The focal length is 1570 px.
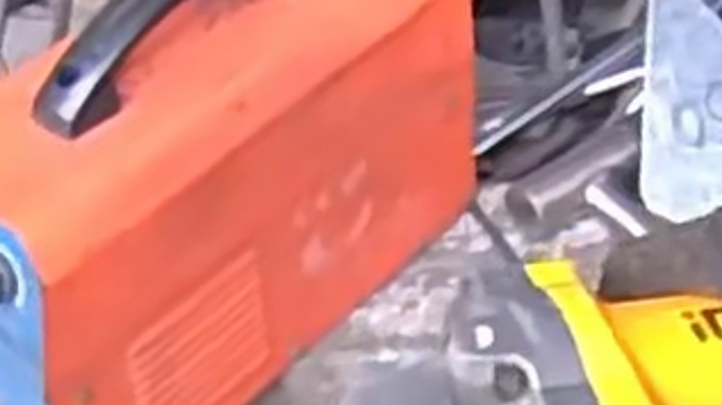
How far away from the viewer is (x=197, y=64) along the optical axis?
0.812 metres

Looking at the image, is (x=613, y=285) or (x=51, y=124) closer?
(x=613, y=285)

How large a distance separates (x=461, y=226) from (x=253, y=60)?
240mm

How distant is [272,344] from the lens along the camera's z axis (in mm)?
902

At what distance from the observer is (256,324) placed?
0.876 m

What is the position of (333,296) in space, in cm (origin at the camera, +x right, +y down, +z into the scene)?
(-1.6, 5.6, 93.3)

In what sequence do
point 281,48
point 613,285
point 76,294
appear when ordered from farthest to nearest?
point 281,48, point 76,294, point 613,285

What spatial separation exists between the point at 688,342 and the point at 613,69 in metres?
0.915

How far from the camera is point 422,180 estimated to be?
95.8cm

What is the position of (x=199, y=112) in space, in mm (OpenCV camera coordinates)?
(-82, -45, 791)

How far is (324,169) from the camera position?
86.0 cm

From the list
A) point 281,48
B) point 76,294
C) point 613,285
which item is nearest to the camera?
point 613,285

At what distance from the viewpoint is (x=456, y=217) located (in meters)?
1.003

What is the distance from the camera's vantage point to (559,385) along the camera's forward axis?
1.377 ft

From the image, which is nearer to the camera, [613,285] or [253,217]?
[613,285]

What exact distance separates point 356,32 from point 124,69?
127mm

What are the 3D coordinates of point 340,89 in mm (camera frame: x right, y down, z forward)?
(-11, -60, 831)

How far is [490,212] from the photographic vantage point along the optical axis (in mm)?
1015

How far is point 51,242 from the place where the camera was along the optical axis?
739mm

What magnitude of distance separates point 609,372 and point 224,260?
42.9 cm

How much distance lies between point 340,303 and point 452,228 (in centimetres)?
10.5

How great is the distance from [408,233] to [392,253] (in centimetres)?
1.6

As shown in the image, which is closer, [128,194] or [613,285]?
[613,285]
